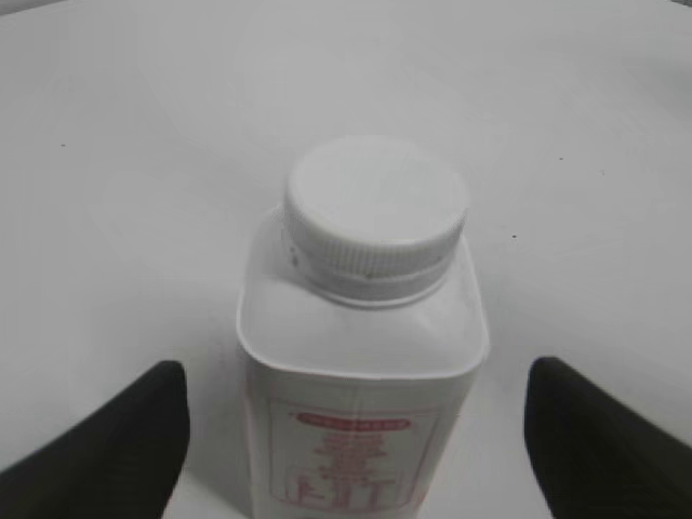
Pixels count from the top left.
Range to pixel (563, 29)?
49 cm.
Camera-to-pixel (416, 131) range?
33 cm.
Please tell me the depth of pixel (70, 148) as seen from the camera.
28 cm.
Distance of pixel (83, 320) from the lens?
21 cm.
